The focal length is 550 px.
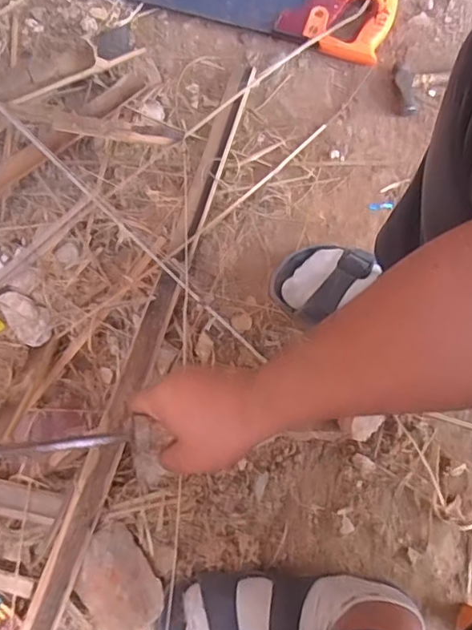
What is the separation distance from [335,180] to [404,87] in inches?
6.86

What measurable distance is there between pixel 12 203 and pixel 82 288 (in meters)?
0.153

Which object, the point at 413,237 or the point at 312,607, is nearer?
the point at 413,237

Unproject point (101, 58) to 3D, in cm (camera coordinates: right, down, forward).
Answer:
(-17.5, -33.2, 68.0)

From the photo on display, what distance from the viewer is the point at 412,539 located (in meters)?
0.661

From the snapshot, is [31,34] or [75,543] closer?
[75,543]

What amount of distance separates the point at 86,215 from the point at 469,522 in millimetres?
578

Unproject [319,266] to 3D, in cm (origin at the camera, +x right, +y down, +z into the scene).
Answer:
(10.0, -6.0, 66.2)

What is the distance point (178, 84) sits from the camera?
74.8cm

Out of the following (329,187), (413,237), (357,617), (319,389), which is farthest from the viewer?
(329,187)

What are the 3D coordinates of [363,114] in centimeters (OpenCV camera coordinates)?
(17.7, -27.9, 73.8)

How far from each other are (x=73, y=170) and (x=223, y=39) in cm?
29.1

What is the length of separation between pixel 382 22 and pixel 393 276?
0.563m

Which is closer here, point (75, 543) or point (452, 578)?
point (75, 543)

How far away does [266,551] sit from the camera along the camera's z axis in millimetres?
643

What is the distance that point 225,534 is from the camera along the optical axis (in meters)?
0.638

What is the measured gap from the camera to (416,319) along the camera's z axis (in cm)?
32.8

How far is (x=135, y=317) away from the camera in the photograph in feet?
2.191

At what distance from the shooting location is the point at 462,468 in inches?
26.70

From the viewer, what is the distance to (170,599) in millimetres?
605

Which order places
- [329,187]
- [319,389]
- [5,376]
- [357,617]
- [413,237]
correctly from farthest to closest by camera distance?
[329,187], [5,376], [357,617], [413,237], [319,389]

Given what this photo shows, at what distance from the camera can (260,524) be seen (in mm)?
649

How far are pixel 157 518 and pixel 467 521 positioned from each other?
353 mm
